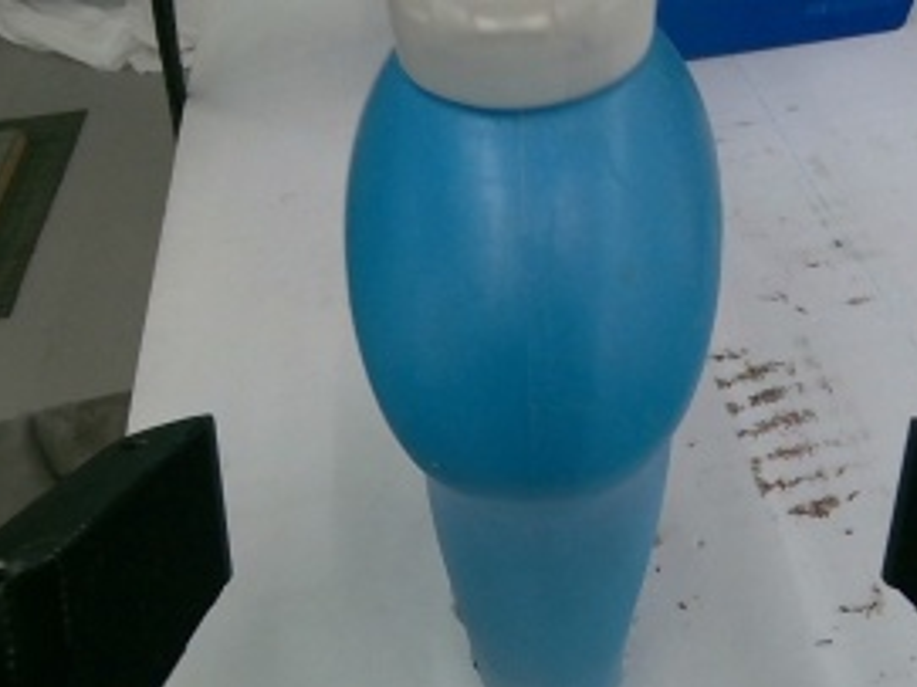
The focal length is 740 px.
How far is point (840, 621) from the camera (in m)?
0.22
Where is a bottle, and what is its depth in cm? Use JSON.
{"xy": [532, 340], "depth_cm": 8.7}
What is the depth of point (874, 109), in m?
0.35
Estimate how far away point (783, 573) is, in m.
0.23
